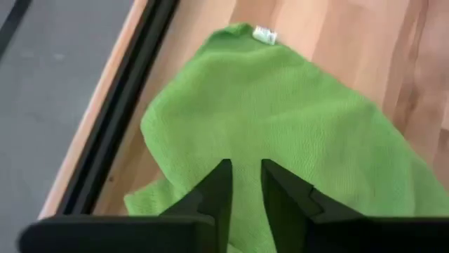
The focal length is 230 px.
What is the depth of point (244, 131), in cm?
19.6
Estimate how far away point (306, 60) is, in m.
0.212
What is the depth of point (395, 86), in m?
0.214
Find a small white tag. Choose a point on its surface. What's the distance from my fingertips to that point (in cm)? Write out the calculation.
Where the fingertips would meet: at (247, 168), depth ≈ 11.0 cm
Small white tag: at (264, 34), depth ≈ 21.3 cm
Forward = object depth - fingertip depth = 21.3 - 11.0 = 10.3 cm
Right of the fingertips ≈ 2.6 cm
Down from the fingertips ≈ -10.8 cm
Straight-line distance = sqrt(forward^2 + right^2 + down^2) = sqrt(10.3^2 + 2.6^2 + (-10.8)^2) = 15.1 cm
